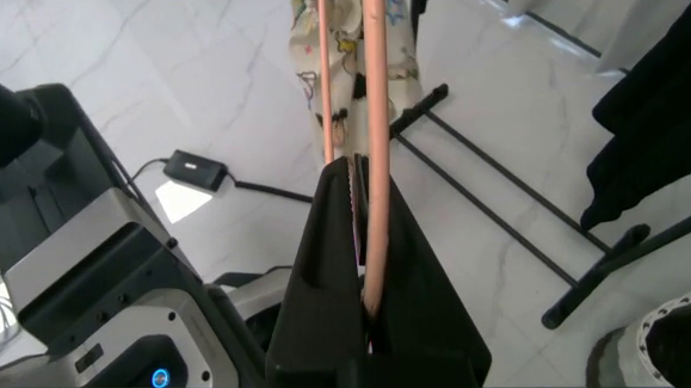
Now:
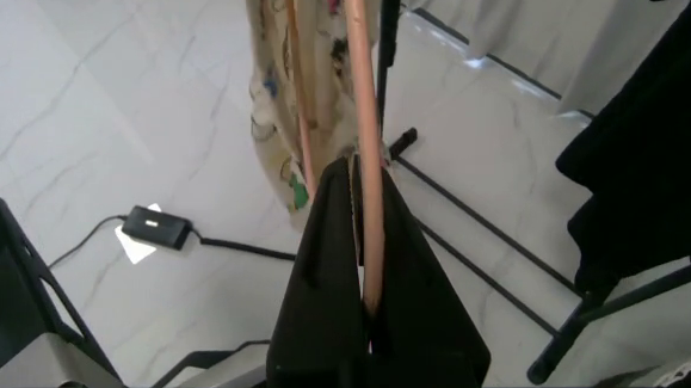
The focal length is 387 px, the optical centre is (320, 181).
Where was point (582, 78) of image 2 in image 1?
[626, 33]
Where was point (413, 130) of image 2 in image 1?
[444, 86]
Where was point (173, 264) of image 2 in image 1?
[210, 204]
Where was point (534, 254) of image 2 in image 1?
[558, 209]
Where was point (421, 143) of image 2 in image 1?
[452, 99]
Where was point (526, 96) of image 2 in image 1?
[565, 54]
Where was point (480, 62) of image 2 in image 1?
[519, 20]
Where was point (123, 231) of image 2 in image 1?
[164, 172]
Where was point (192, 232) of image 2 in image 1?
[228, 175]
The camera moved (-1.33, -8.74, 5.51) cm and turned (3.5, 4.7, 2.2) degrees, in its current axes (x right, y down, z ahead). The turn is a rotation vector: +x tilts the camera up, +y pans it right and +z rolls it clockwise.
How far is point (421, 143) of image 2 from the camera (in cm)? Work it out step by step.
In image 1: (452, 99)
Lens distortion: small
Corrected for the turn = (452, 99) rotated by (-3.5, -4.7, -2.2) degrees = (414, 121)
Parallax in y = 121 - 143 = -22 px
Pixels from centre = 121 - 181 = -60 px
Depth = (focal length * move down - pixels from centre * move ahead) / parallax = (387 * (-8.74) - (-60) * 5.51) / (-22) = (-3382.38 - (-330.6)) / (-22) = -3051.78 / (-22) = 138.7 cm
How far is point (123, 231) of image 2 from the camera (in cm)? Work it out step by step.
In image 1: (164, 172)
Lens distortion: small
Corrected for the turn = (164, 172) rotated by (-3.5, -4.7, -2.2) degrees = (126, 203)
Parallax in y = 203 - 231 = -28 px
Pixels from centre = 203 - 181 = 22 px
Depth = (focal length * move down - pixels from centre * move ahead) / parallax = (387 * (-8.74) - 22 * 5.51) / (-28) = (-3382.38 - 121.22) / (-28) = -3503.6 / (-28) = 125.1 cm
